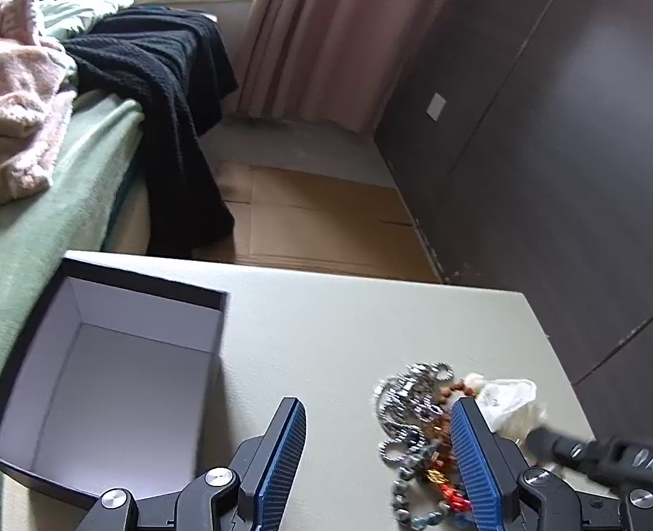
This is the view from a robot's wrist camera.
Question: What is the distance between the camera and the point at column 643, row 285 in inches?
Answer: About 18.4 inches from the camera.

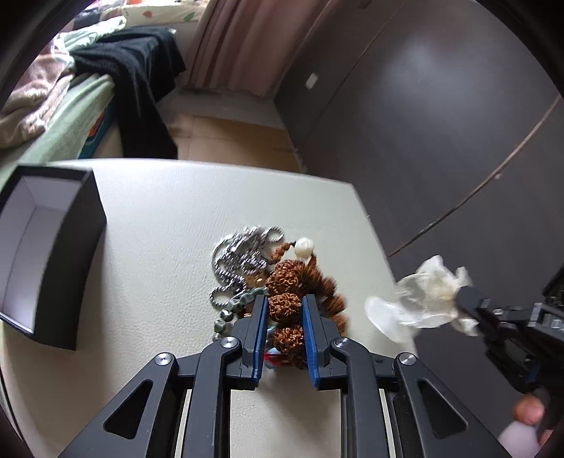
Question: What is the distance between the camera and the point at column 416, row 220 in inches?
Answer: About 20.8 inches from the camera.

